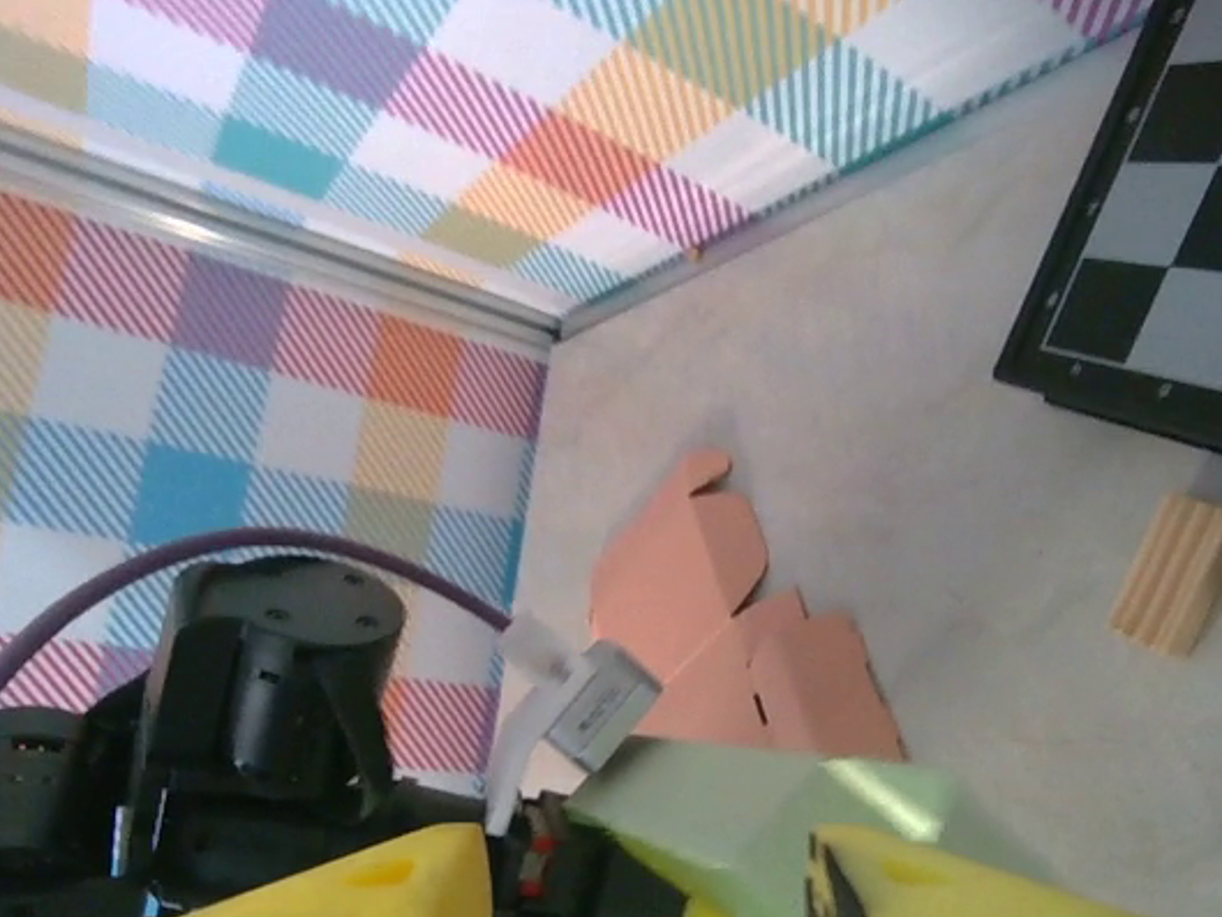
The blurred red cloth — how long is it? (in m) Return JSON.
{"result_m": null}
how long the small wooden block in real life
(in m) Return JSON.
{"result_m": 0.060}
